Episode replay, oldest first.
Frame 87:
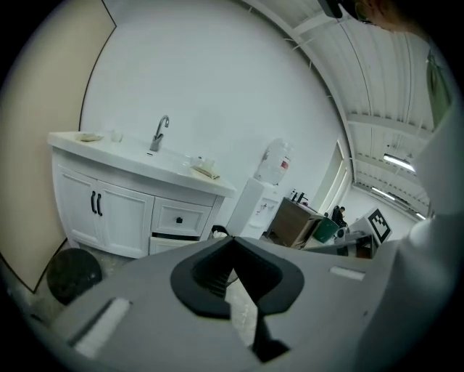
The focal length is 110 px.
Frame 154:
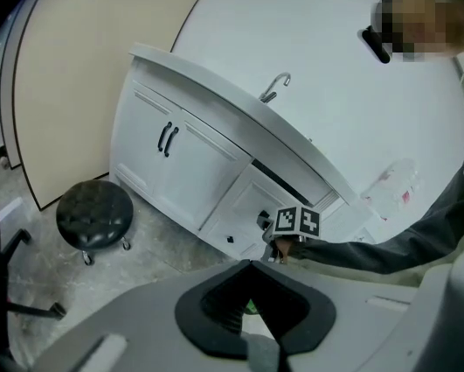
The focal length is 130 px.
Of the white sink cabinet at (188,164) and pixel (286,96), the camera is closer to the white sink cabinet at (188,164).
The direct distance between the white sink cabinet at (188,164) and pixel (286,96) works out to 679 mm.
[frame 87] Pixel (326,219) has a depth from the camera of 2375 mm.
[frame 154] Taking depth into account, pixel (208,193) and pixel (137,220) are 516 mm apart.
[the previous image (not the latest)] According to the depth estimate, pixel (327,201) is 3196 mm from the camera.
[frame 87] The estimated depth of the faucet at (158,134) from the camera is 648 mm.
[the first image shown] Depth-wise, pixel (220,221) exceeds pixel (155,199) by 764 mm.
